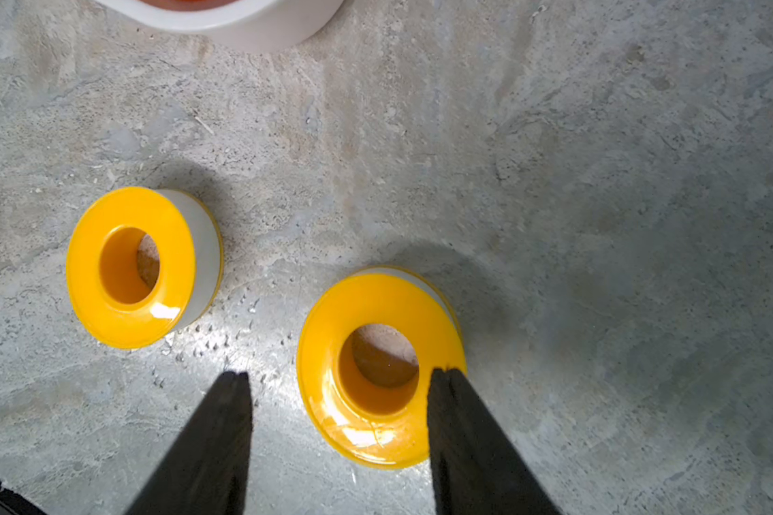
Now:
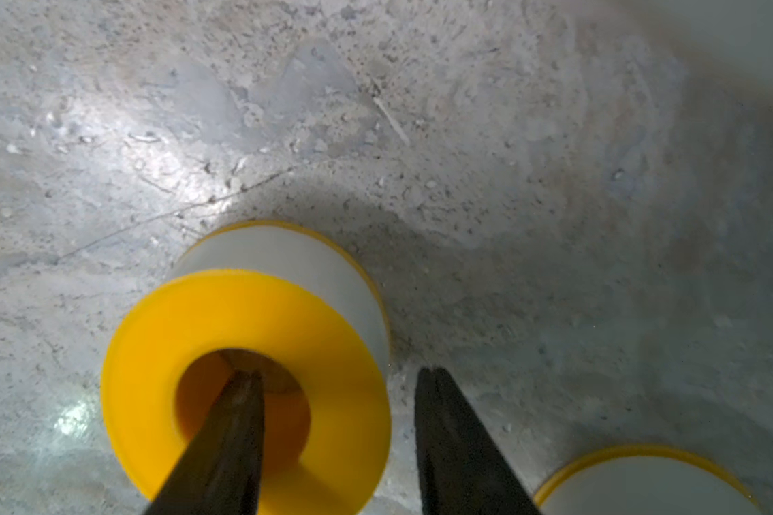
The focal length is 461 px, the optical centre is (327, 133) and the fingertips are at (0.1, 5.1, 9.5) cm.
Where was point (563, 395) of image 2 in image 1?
[316, 249]
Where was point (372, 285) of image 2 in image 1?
[208, 211]
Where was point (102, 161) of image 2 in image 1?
[78, 184]
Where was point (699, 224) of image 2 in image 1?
[351, 133]
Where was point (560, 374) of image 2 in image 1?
[310, 236]
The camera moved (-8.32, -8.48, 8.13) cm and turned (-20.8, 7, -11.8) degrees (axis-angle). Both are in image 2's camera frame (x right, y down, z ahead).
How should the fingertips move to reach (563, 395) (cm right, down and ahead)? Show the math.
Same point in image 1: (316, 249)
Lens distortion: small
With the camera's turn undone = (316, 249) rotated by (20.8, -7, 11.8) degrees = (254, 70)
Disparity in y = 70 − 395 = -325 px
Pixels from centre = 70 − 133 = -63 px
Depth = (focal length × move down − pixels from centre × move ahead) / disparity = (461 × (-8.48) − (-63) × 8.13) / (-325) = (-3909.28 − (-512.19)) / (-325) = -3397.09 / (-325) = 10.5 cm
Right of the camera ≈ 5.4 cm
Down from the camera ≈ 5.6 cm
From the fingertips = (right, down, depth) − fingertips = (5.4, 5.6, 10.5) − (0.1, 5.1, 9.5) = (5.3, 0.5, 1.0) cm
Would the fingertips close on that exact spot? no
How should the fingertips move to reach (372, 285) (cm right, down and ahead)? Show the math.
Same point in image 1: (208, 211)
Lens distortion: small
With the camera's turn undone = (208, 211) rotated by (20.8, -7, 11.8) degrees = (147, 8)
Disparity in y = 8 − 285 = -277 px
Pixels from centre = 8 − 133 = -125 px
Depth = (focal length × move down − pixels from centre × move ahead) / disparity = (461 × (-8.48) − (-125) × 8.13) / (-277) = (-3909.28 − (-1016.25)) / (-277) = -2893.03 / (-277) = 10.4 cm
Right of the camera ≈ 1.0 cm
Down from the camera ≈ 3.2 cm
From the fingertips = (right, down, depth) − fingertips = (1.0, 3.2, 10.4) − (0.1, 5.1, 9.5) = (0.9, -1.9, 0.9) cm
Would the fingertips close on that exact spot? no
